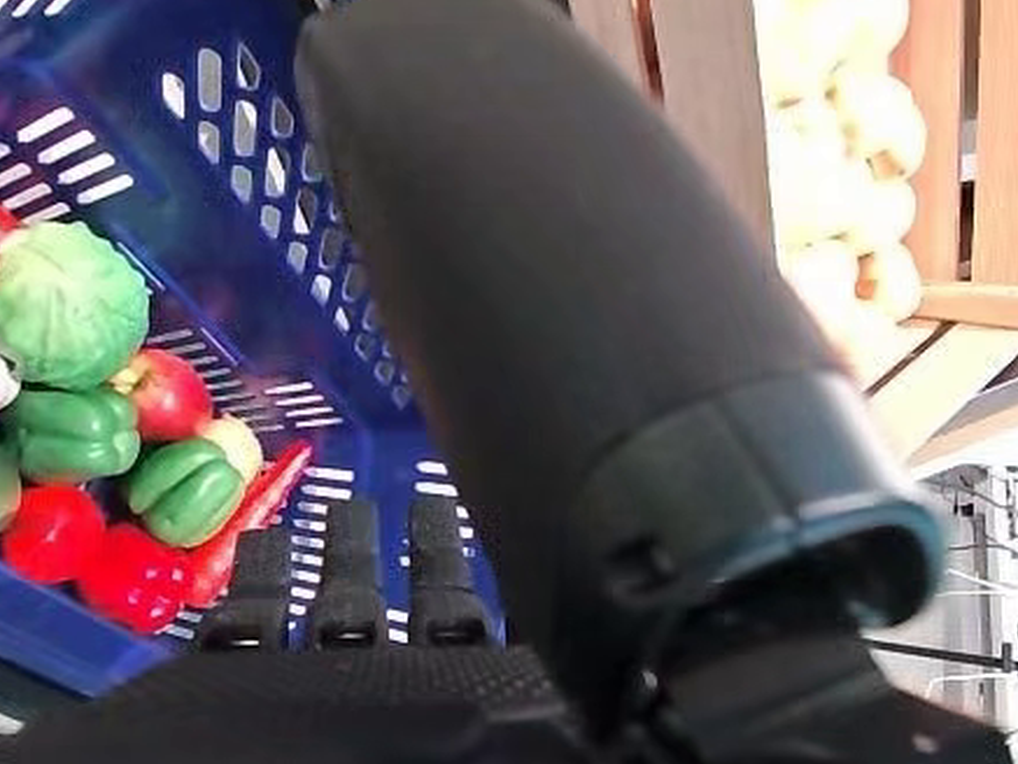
How far does the camera sit from the green pepper near [66, 434]? (in cm) Return JSON.

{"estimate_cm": 45.7}

Is the cabbage small enough across to fit a 4 centimetres opening? Return JSON.

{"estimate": false}

